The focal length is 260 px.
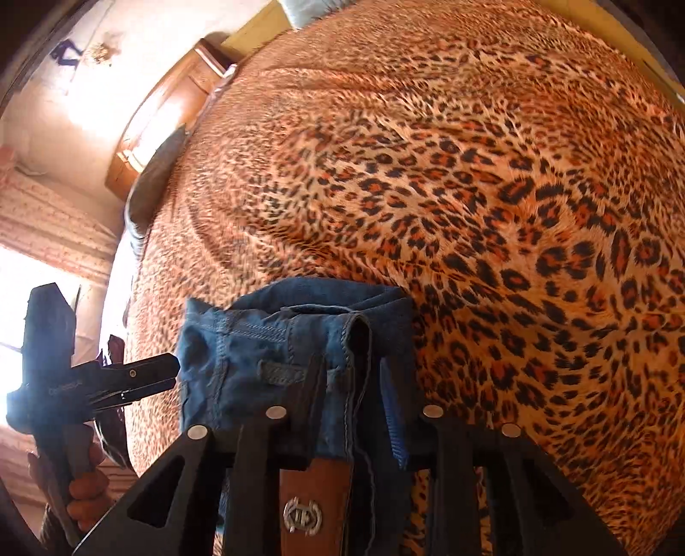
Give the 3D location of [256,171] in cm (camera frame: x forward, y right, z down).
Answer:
(33.7, -13.2, -17.8)

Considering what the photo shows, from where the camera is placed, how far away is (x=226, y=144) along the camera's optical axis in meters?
0.438

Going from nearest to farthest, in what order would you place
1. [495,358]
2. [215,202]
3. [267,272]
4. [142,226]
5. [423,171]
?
1. [495,358]
2. [423,171]
3. [267,272]
4. [215,202]
5. [142,226]

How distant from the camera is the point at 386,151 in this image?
228 mm

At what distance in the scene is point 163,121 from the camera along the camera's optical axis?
3.581ft

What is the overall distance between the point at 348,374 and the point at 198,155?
66.0cm

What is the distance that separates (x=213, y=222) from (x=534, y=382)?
1.438 feet

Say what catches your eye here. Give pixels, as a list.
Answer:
- jeans [256,342]
- bright curtained window [43,239]
- wooden cabinet [171,107]
- pillow [308,8]

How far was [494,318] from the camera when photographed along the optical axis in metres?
0.147

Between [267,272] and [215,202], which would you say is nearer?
[267,272]

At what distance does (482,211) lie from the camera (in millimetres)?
166

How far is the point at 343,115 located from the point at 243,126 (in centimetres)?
27.7

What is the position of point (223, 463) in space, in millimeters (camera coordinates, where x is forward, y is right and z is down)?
(63, -38, 52)

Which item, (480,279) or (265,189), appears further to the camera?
(265,189)

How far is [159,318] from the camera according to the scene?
0.405 m

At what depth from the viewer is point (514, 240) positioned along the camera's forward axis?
15.0cm

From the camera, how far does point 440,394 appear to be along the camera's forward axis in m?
0.153

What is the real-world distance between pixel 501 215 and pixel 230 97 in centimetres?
84.0
